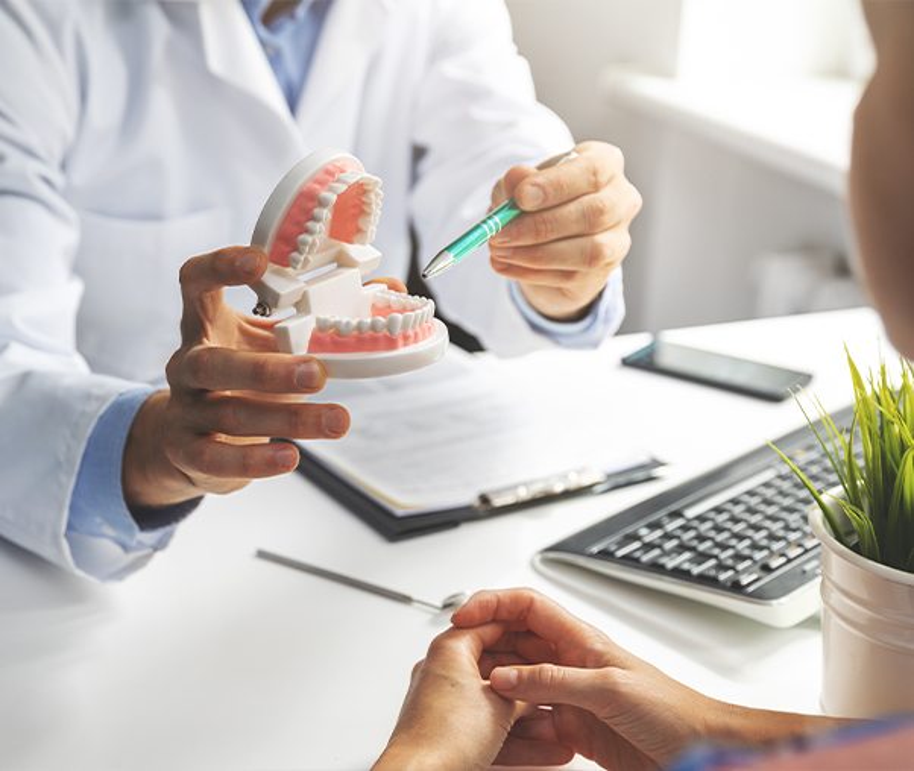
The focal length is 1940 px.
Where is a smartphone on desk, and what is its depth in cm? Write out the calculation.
Pixel: (718, 371)
Endpoints: (624, 357), (806, 384)
Apparent size = sqrt((806 - 624)**2 + (384 - 357)**2) = 184 px
Physical size ~ 16.0 cm
Distance from the camera = focal length * physical size / apparent size = 1940 * 16.0 / 184 = 168.7 cm
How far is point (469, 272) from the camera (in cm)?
177.4
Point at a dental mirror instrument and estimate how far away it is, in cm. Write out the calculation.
Pixel: (365, 585)
Endpoints: (255, 554), (457, 607)
Apparent size = sqrt((457 - 255)**2 + (607 - 554)**2) = 209 px
Physical size ~ 13.9 cm
Distance from the camera = focal length * physical size / apparent size = 1940 * 13.9 / 209 = 129.0 cm
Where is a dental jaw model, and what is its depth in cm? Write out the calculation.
Pixel: (333, 275)
Endpoints: (290, 172), (384, 372)
Apparent size = sqrt((384 - 290)**2 + (372 - 172)**2) = 221 px
Physical size ~ 12.9 cm
Distance from the camera = focal length * physical size / apparent size = 1940 * 12.9 / 221 = 113.2 cm
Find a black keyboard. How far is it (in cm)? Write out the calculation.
Pixel: (721, 534)
Endpoints: (542, 559), (837, 483)
Apparent size = sqrt((837 - 542)**2 + (559 - 483)**2) = 305 px
Physical size ~ 20.7 cm
Distance from the camera = focal length * physical size / apparent size = 1940 * 20.7 / 305 = 131.7 cm
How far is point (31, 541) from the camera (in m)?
1.333
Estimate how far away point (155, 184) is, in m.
1.678
